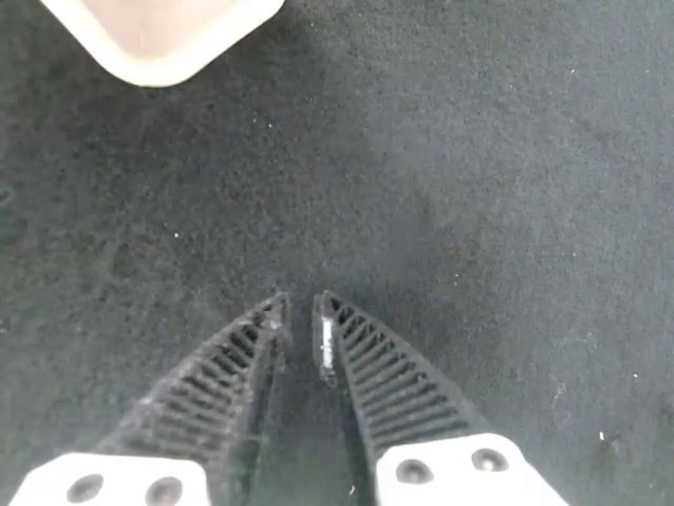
[INFO] the cloth at (496, 158)/the spot at (204, 106) closer to camera: The spot at (204, 106).
[INFO] the spot at (238, 217)/the spot at (643, 433) closer to camera: The spot at (238, 217).
[INFO] the spot at (302, 406)/the spot at (629, 363) closer to camera: The spot at (302, 406).
[INFO] the spot at (605, 91)/the spot at (405, 387) closer to camera: The spot at (405, 387).
[INFO] spatial distance the cloth at (496, 158) to the spot at (643, 433): 12.8 centimetres.
